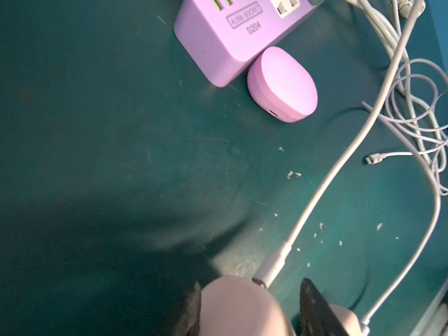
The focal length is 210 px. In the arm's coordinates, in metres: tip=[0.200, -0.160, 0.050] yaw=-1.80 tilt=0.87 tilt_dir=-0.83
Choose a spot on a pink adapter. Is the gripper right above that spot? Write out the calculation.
Pink adapter: pixel (240, 305)
Going straight down, the gripper lands at: (250, 284)
Gap right in the picture ≈ -0.008 m
Gap up in the picture ≈ -0.006 m
Picture right, in the arm's axes = (cos(yaw), sin(yaw)) = (cos(-1.80), sin(-1.80)) = (-0.227, -0.974)
Picture up, in the arm's axes = (-sin(yaw), cos(yaw)) = (0.974, -0.227)
Move = gap right × picture right + gap up × picture up = -0.008 × (-0.227, -0.974) + (-0.006) × (0.974, -0.227) = (-0.004, 0.009) m
Target = tip + move = (0.200, -0.160) + (-0.004, 0.009) = (0.196, -0.151) m
Distance to move = √((-0.004)² + 0.009²) = 0.010 m
Lined up (within 0.02 m)? 0.010 < 0.02, so yes
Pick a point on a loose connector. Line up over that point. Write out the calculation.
Loose connector: pixel (372, 158)
Going straight down, the gripper lands at: (250, 284)
Gap right in the picture ≈ 0.195 m
Gap up in the picture ≈ 0.087 m
Picture right, in the arm's axes = (cos(yaw), sin(yaw)) = (cos(-1.80), sin(-1.80)) = (-0.227, -0.974)
Picture up, in the arm's axes = (-sin(yaw), cos(yaw)) = (0.974, -0.227)
Move = gap right × picture right + gap up × picture up = 0.195 × (-0.227, -0.974) + 0.087 × (0.974, -0.227) = (0.040, -0.210) m
Target = tip + move = (0.200, -0.160) + (0.040, -0.210) = (0.240, -0.370) m
Distance to move = √(0.040² + (-0.210)²) = 0.214 m
Lined up already (within 0.02 m)? 0.214 ≥ 0.02, so no
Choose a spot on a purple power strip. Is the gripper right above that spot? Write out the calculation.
Purple power strip: pixel (230, 33)
Going straight down, the gripper lands at: (250, 284)
Gap right in the picture ≈ -0.009 m
Gap up in the picture ≈ 0.124 m
Picture right, in the arm's axes = (cos(yaw), sin(yaw)) = (cos(-1.80), sin(-1.80)) = (-0.227, -0.974)
Picture up, in the arm's axes = (-sin(yaw), cos(yaw)) = (0.974, -0.227)
Move = gap right × picture right + gap up × picture up = -0.009 × (-0.227, -0.974) + 0.124 × (0.974, -0.227) = (0.123, -0.019) m
Target = tip + move = (0.200, -0.160) + (0.123, -0.019) = (0.323, -0.179) m
Distance to move = √(0.123² + (-0.019)²) = 0.124 m
Lined up (within 0.02 m)? 0.124 ≥ 0.02, so no
